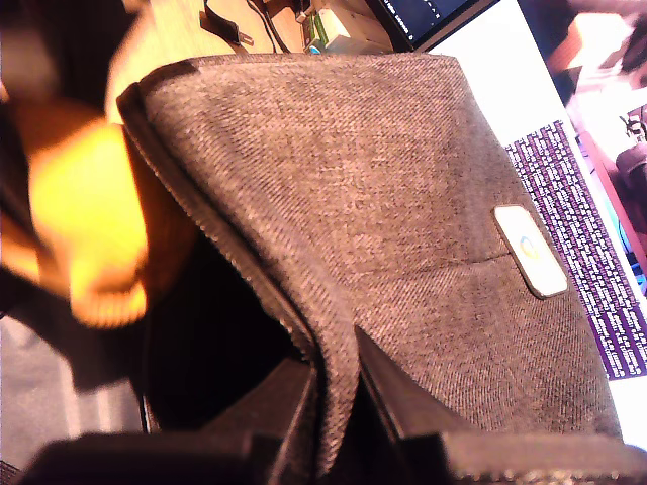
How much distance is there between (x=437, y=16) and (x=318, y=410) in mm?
568

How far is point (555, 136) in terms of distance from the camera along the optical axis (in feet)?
1.605

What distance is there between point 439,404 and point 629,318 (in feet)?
1.517

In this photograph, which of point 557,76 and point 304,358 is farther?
point 557,76

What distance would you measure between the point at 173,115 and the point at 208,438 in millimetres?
75

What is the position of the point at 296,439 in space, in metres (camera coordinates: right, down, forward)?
(-0.006, 0.035, 0.084)

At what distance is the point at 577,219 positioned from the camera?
0.480m

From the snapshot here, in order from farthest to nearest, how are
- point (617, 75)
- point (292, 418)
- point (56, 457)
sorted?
point (617, 75), point (292, 418), point (56, 457)

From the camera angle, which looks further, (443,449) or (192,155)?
(192,155)

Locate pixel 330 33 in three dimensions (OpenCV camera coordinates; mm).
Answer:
(0, -286, 621)

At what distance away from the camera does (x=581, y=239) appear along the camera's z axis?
0.479 meters

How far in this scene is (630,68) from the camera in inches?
17.41

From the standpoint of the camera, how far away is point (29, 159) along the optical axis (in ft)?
0.461

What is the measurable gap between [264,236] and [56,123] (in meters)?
0.093

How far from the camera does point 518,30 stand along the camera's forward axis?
0.506 meters

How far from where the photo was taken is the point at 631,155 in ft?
1.465

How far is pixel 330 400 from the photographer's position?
9.8 centimetres

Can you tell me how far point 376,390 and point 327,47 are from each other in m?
0.614

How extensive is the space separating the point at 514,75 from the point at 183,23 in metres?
0.376

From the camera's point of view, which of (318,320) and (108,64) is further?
(108,64)

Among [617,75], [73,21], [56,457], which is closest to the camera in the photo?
[56,457]

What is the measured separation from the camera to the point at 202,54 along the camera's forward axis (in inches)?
20.63

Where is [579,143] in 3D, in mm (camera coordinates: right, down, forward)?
(257, -104, 474)
